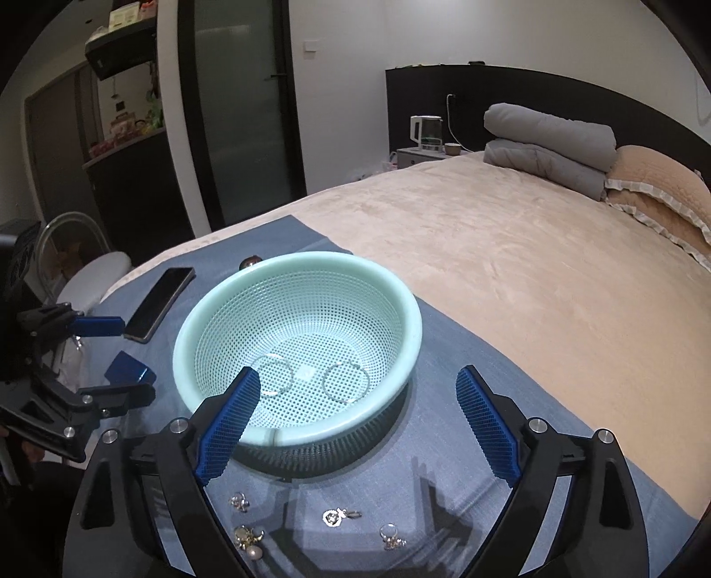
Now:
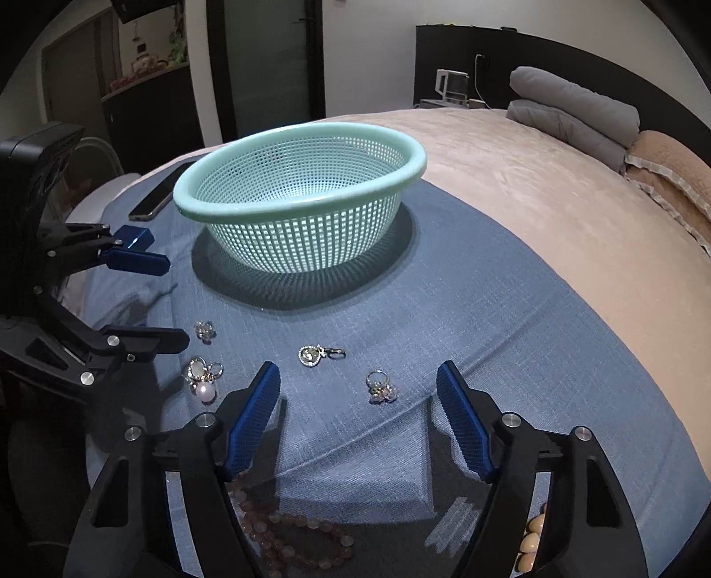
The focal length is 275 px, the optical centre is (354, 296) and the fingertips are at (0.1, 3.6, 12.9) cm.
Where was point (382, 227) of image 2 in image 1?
[383, 399]
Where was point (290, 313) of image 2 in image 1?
[309, 481]
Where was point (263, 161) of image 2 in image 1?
[255, 299]
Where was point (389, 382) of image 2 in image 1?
[398, 533]
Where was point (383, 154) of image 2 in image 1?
[378, 300]
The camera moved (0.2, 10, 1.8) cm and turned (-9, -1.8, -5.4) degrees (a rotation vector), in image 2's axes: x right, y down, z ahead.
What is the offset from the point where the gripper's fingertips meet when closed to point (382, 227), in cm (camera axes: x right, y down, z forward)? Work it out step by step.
In image 1: (383, 399)
Lens distortion: small
Corrected for the turn = (383, 399) rotated by (9, 1.8, 5.4) degrees = (383, 355)
Disparity in y = 355 − 227 = 128 px
Pixels from centre = 355 − 296 = 59 px
Depth = (focal length × move down − pixels from centre × move ahead) ÷ disparity = (275 × 10 − 59 × 1.8) ÷ 128 = (2750 − 106.2) ÷ 128 = 2643.8 ÷ 128 = 20.7 cm
Right of the camera ≈ 2.2 cm
Down from the camera ≈ -5.3 cm
From the fingertips = (right, down, depth) − fingertips = (2.2, -5.3, 20.7) − (0.1, 3.6, 12.9) = (2.1, -8.9, 7.8) cm
Between the fingers? no
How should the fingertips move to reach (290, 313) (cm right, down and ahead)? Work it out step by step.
In image 1: (309, 481)
Lens distortion: too large to triangulate
Estimated depth ≈ 17.9 cm
Right of the camera ≈ -4.3 cm
Down from the camera ≈ 1.2 cm
From the fingertips = (right, down, depth) − fingertips = (-4.3, 1.2, 17.9) − (0.1, 3.6, 12.9) = (-4.4, -2.4, 5.0) cm
Between the fingers? no
